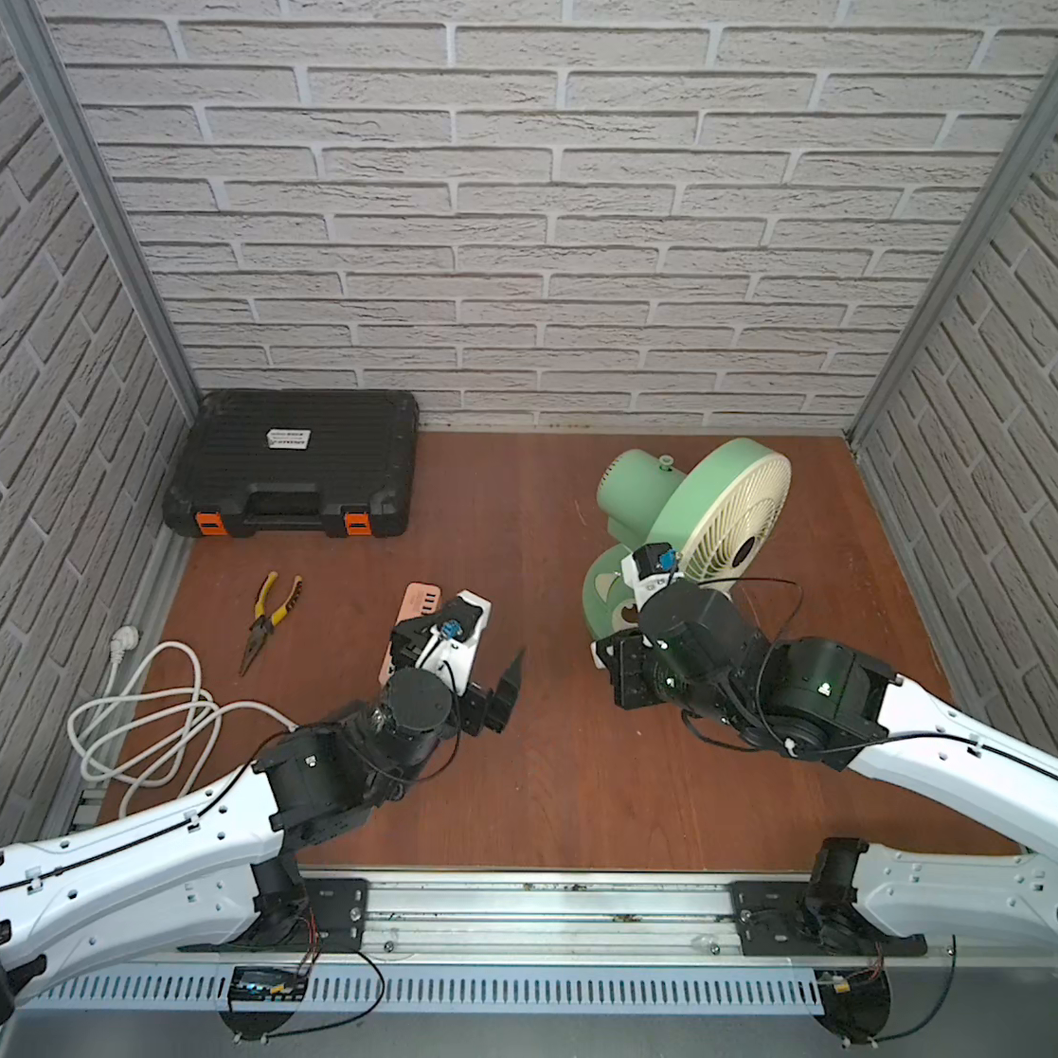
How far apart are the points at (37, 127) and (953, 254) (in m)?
1.210
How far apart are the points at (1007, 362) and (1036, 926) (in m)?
0.705
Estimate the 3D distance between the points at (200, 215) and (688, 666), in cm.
88.2
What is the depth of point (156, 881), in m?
0.479
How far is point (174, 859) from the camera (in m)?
0.482
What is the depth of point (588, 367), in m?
1.162
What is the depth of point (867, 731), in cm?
45.9
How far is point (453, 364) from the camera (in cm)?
115.8
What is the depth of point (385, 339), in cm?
111.2
